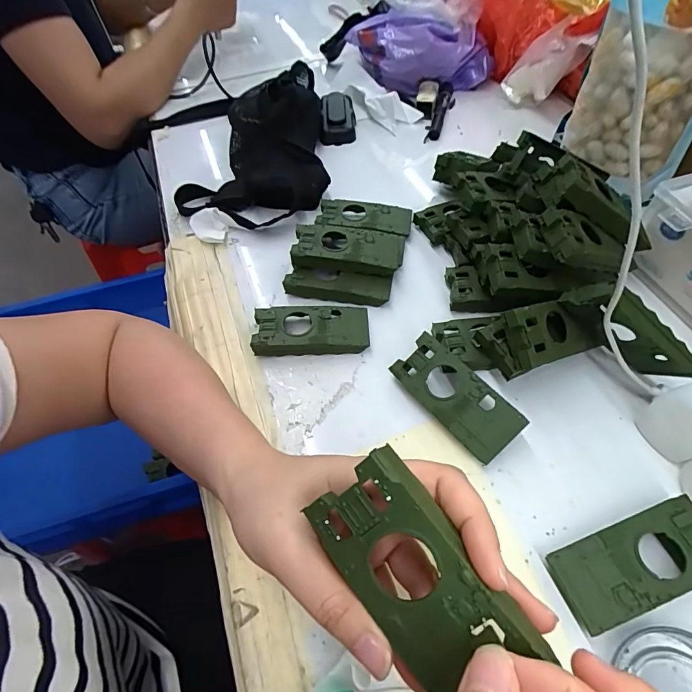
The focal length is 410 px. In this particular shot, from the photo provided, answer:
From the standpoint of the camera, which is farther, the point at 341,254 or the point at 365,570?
the point at 341,254

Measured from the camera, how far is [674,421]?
0.297 meters

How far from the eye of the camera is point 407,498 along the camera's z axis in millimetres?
160

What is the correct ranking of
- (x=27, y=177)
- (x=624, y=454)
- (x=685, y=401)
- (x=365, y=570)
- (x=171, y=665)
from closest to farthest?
(x=365, y=570) < (x=685, y=401) < (x=624, y=454) < (x=171, y=665) < (x=27, y=177)

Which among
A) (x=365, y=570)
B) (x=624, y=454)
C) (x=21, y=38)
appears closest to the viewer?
(x=365, y=570)

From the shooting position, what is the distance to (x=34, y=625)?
0.219m

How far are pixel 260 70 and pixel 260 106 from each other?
310mm

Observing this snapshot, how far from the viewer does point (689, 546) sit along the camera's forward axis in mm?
257

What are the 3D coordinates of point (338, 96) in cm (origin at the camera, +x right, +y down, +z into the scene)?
(-1.1, -36.1, 59.6)

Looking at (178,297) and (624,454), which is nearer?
(624,454)

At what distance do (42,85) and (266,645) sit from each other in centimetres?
74.2

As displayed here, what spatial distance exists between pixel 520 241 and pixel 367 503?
27.8cm

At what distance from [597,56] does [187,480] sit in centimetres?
63.0

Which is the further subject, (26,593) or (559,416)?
(559,416)

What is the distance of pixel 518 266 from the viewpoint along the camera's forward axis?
352 millimetres

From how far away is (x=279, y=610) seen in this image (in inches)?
10.41

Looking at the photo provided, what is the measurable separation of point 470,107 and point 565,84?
5.46 inches

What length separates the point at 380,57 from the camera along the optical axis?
60.4cm

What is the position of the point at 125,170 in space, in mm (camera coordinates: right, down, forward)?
(-415, -330, 774)

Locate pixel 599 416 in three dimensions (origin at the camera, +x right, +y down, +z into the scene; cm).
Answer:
(20.5, 5.7, 33.4)

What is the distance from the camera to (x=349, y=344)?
14.41 inches

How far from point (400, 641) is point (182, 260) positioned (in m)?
0.418

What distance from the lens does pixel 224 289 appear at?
427mm
